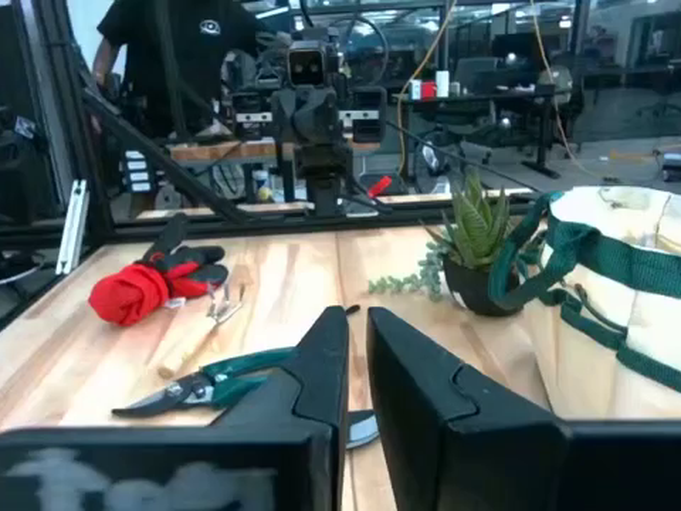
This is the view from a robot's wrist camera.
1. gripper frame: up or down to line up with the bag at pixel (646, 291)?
down
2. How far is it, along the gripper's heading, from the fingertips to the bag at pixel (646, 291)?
approx. 4.1 inches
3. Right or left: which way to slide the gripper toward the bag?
right
